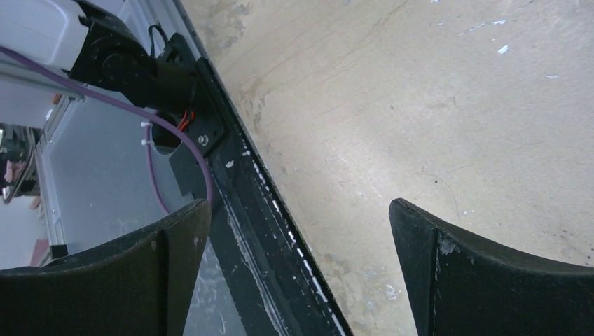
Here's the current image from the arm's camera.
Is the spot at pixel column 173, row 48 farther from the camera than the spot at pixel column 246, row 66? yes
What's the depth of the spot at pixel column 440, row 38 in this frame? 24.5 centimetres
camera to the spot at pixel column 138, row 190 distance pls 47.5 centimetres
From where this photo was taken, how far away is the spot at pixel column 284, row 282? 31.0 centimetres
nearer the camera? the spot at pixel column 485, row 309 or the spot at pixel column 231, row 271 the spot at pixel column 485, row 309
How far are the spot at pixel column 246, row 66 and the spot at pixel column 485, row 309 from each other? 35.8 centimetres
